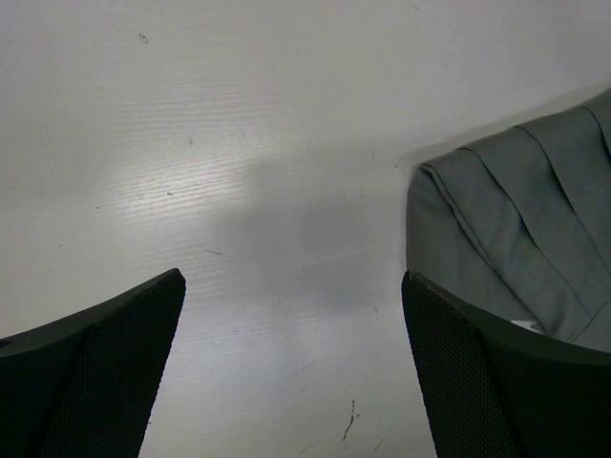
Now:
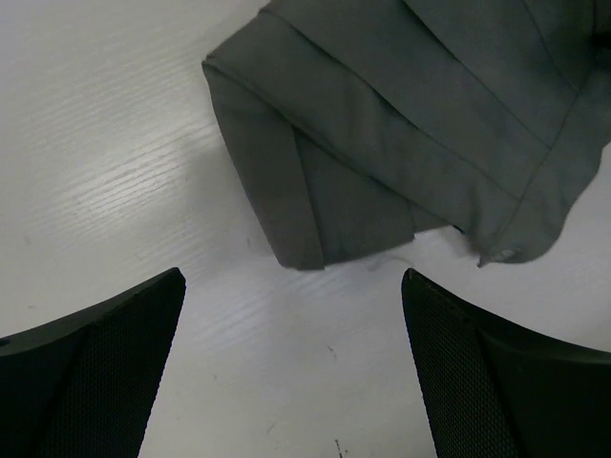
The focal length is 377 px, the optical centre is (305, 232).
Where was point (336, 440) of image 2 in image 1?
[353, 400]
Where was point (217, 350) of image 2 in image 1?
[290, 279]
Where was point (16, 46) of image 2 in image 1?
[249, 12]
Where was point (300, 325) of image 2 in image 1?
[360, 280]
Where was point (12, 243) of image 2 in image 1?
[181, 139]
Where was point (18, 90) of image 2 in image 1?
[237, 38]
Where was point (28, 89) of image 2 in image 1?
[243, 39]
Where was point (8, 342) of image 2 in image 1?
on the gripper
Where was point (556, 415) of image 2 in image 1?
on the gripper
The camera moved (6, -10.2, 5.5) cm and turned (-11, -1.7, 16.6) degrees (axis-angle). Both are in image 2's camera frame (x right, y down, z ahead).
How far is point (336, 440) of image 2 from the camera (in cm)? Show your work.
Match in image 1: (353, 400)
Lens distortion: small
Without the rotation = (353, 400) rotated by (11, 1.7, -16.6) degrees = (395, 300)
Shift in y = 300 - 440 = -140 px
Pixels from centre = 300 - 232 = 68 px
Depth = (focal length * move down - pixels from centre * move ahead) / shift = (377 * (-10.2) - 68 * 5.5) / (-140) = (-3845.4 - 374) / (-140) = -4219.4 / (-140) = 30.1 cm
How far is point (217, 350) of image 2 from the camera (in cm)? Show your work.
Match in image 1: (290, 279)
Lens distortion: small
Without the rotation = (290, 279) rotated by (11, 1.7, -16.6) degrees = (305, 208)
Shift in y = 208 - 350 = -142 px
Pixels from centre = 208 - 232 = -24 px
Depth = (focal length * move down - pixels from centre * move ahead) / shift = (377 * (-10.2) - (-24) * 5.5) / (-142) = (-3845.4 - (-132)) / (-142) = -3713.4 / (-142) = 26.2 cm
